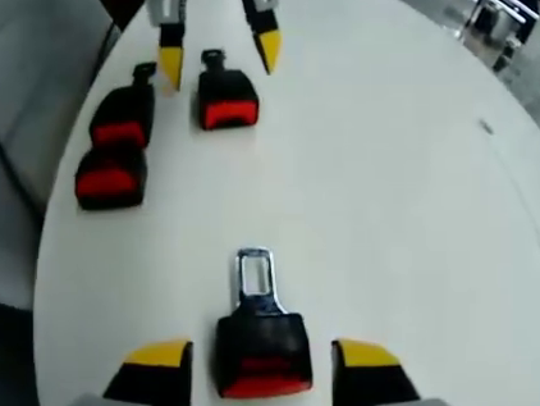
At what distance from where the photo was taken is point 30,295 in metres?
0.13

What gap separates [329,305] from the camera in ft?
0.54

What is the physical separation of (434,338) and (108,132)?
29.7cm

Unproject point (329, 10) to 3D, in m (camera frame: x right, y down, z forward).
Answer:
(0.147, -0.454, 0.512)

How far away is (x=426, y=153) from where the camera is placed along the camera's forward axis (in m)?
0.27

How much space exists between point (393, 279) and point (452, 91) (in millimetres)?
443

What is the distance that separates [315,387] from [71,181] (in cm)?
23.9

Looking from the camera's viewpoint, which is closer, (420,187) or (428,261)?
(428,261)

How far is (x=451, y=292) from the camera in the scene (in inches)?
7.27

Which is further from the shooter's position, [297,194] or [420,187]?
[420,187]

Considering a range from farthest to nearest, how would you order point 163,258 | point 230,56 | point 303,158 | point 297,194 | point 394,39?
1. point 394,39
2. point 230,56
3. point 303,158
4. point 297,194
5. point 163,258

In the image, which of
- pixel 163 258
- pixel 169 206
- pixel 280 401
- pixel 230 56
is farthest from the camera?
pixel 230 56

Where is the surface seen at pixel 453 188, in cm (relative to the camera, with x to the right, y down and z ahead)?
(20.4, -2.0, 25.1)

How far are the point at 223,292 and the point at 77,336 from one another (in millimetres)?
103

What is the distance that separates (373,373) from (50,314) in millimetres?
191

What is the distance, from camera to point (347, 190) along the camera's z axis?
8.59 inches

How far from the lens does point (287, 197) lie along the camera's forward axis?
0.668ft

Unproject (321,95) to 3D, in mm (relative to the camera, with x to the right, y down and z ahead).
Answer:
(59, -121, 286)

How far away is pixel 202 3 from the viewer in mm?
436

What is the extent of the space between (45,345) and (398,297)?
0.830 ft

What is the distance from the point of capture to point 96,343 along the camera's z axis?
0.412ft

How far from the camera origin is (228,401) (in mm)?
124

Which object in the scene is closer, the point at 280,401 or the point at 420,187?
the point at 280,401
